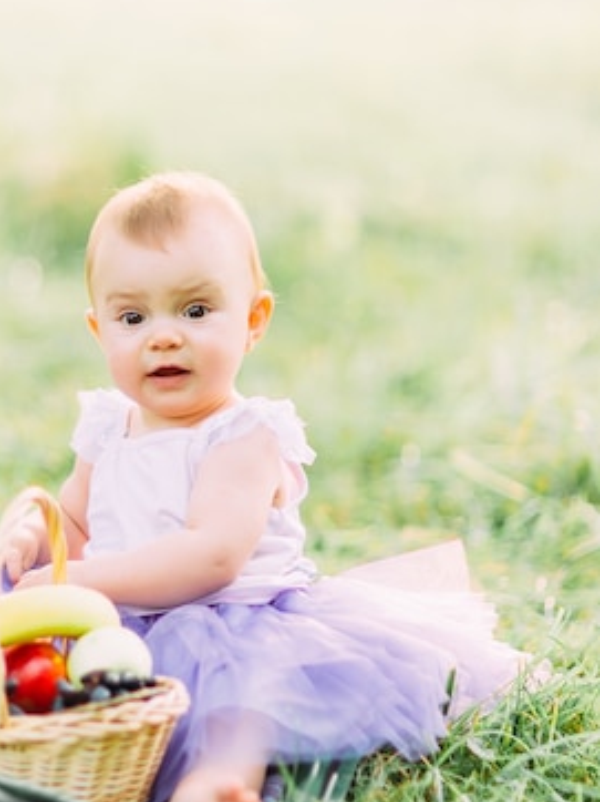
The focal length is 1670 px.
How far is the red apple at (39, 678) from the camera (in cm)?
240.6
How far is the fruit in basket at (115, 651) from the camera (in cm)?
241.4
